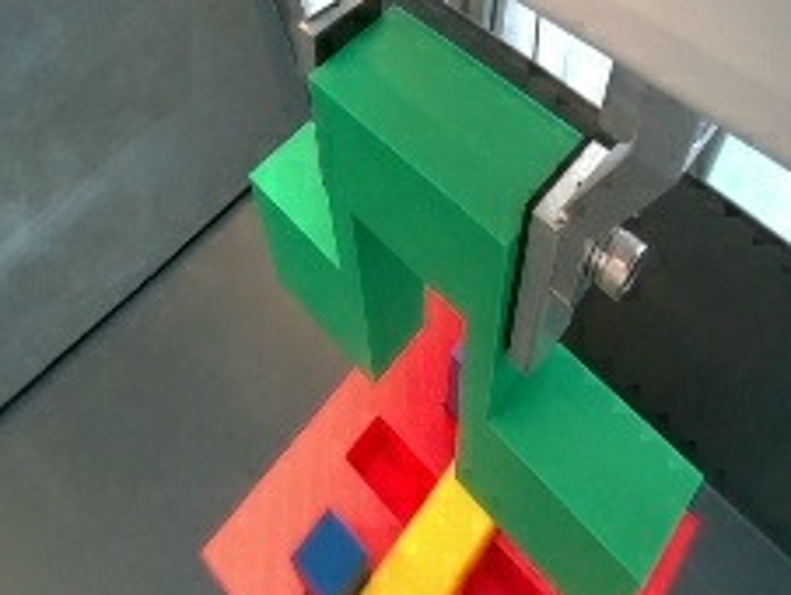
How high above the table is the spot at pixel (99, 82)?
9 cm
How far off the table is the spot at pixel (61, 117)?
9 cm
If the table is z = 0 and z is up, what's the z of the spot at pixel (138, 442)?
0 cm
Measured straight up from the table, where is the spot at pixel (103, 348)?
0 cm
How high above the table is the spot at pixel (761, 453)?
6 cm
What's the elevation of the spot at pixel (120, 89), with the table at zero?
8 cm
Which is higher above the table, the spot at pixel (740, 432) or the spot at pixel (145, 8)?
the spot at pixel (145, 8)
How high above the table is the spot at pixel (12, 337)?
3 cm
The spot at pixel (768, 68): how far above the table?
36 cm
